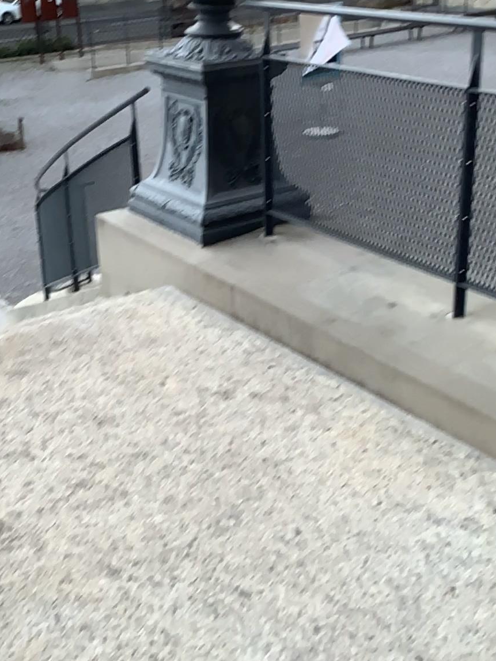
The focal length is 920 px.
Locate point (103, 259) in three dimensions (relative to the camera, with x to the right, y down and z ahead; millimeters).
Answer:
(-709, -347, 4466)

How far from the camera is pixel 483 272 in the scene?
3114 millimetres

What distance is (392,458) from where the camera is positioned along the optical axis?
271cm

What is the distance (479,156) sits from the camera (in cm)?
296

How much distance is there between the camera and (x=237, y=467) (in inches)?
106

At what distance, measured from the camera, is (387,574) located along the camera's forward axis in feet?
7.40

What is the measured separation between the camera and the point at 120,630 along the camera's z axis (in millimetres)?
2123

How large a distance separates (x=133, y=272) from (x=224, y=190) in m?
0.59

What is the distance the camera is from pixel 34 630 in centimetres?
213

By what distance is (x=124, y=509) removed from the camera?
2.53m

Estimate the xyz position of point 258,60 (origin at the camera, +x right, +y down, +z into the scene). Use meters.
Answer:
(0.05, -1.17, 3.90)

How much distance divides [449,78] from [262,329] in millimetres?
1149

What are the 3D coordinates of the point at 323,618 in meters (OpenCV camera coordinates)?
(0.17, 0.64, 2.14)

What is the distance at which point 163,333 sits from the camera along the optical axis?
353cm

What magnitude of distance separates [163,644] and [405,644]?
0.53 m

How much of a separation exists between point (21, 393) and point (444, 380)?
141 cm

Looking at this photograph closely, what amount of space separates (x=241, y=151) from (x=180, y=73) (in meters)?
0.44
